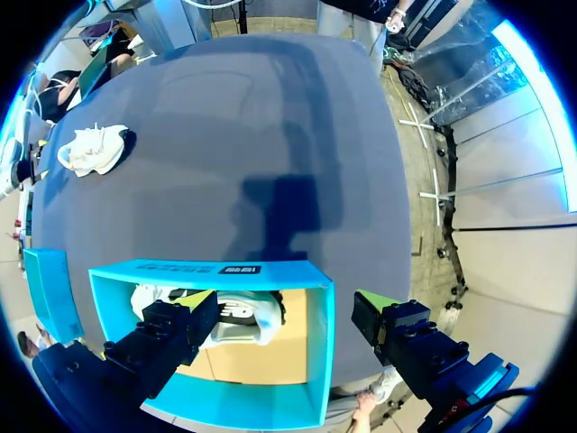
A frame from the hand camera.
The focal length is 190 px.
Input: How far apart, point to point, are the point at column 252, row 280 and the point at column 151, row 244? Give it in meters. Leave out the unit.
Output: 0.264
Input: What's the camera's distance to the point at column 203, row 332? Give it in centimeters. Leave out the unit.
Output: 8.1
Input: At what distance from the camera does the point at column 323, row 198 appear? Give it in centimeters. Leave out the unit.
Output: 34.3
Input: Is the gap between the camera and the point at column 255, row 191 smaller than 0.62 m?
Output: yes
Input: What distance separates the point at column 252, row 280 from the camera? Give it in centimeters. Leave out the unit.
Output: 20.6
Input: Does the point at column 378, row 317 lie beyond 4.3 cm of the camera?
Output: yes
